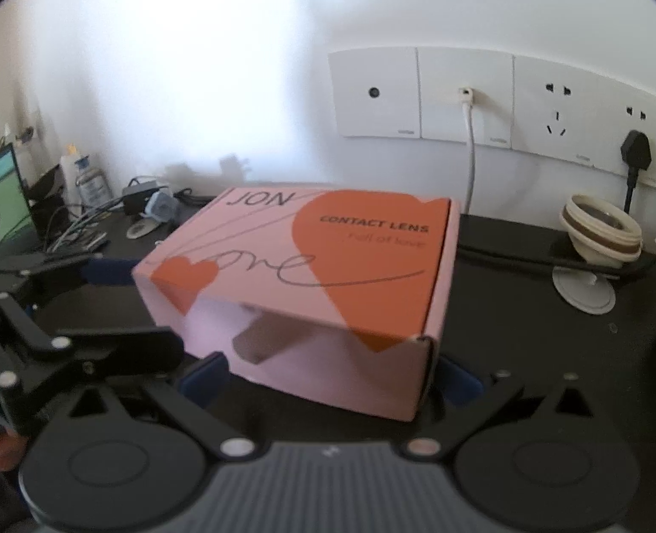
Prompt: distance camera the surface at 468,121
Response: The depth is 22.4cm.

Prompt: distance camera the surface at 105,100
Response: The depth is 41.7cm.

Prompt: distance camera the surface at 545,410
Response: The depth is 5.9cm.

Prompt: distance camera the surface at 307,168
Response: The depth is 35.2cm.

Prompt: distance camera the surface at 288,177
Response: The depth is 37.0cm.

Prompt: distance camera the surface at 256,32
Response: The depth is 27.0cm.

